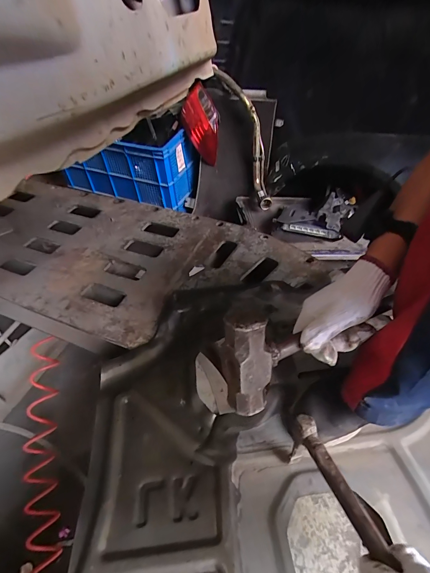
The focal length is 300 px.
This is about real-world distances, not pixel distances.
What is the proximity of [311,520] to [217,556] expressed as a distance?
0.469ft

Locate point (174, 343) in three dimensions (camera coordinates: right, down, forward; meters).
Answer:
(-0.085, 0.121, 0.637)

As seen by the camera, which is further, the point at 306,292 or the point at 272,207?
the point at 272,207

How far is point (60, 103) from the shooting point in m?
0.212

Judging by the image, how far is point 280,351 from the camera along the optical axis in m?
0.349

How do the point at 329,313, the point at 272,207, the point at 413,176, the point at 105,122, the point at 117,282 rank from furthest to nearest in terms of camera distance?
1. the point at 272,207
2. the point at 117,282
3. the point at 413,176
4. the point at 329,313
5. the point at 105,122

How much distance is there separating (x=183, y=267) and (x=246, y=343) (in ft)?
1.776

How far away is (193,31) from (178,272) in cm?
54.0

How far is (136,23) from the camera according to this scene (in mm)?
255

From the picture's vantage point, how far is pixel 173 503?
44.9cm

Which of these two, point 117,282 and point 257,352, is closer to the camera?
point 257,352

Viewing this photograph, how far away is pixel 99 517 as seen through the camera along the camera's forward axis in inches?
17.27

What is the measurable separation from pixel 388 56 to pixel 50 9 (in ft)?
6.083

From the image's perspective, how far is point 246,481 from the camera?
0.467m

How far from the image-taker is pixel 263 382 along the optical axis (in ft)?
1.095

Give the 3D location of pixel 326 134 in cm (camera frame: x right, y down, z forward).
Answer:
(58.7, -80.6, 159.4)

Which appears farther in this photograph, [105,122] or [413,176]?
[413,176]

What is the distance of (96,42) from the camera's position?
224 millimetres

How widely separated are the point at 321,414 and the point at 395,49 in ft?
5.868

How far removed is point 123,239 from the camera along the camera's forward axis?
3.054ft

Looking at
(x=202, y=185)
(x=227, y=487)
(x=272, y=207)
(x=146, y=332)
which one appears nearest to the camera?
(x=227, y=487)

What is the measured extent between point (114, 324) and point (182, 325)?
0.163 meters

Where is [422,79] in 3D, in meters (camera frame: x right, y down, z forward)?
(0.994, -0.992, 1.446)
